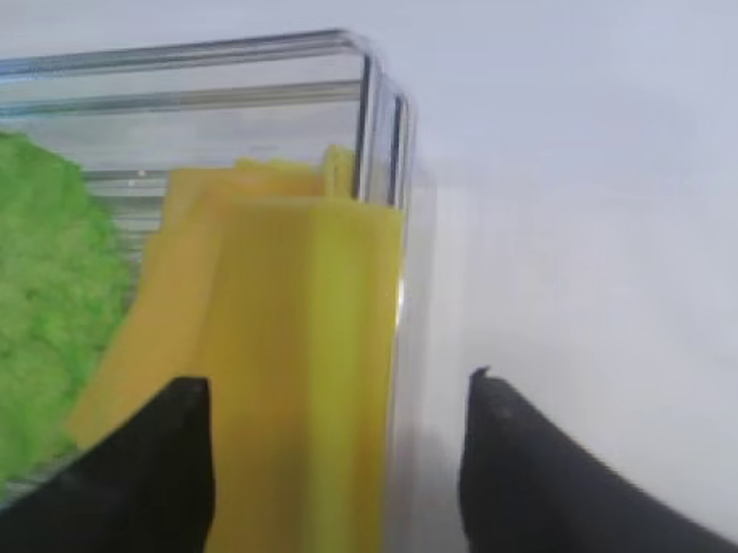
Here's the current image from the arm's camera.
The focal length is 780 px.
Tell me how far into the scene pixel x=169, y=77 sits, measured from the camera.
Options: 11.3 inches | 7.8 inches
7.8 inches
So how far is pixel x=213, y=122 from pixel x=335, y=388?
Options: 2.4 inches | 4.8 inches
4.8 inches
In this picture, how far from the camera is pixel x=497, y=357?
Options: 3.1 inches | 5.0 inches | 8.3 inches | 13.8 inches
8.3 inches
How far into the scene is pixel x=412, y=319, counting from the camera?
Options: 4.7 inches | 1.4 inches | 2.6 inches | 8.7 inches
8.7 inches
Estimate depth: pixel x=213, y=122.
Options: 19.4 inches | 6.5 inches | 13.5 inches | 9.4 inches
9.4 inches
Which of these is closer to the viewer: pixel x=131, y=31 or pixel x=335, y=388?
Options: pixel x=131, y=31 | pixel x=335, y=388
pixel x=335, y=388
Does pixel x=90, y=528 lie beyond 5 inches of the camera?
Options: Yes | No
No
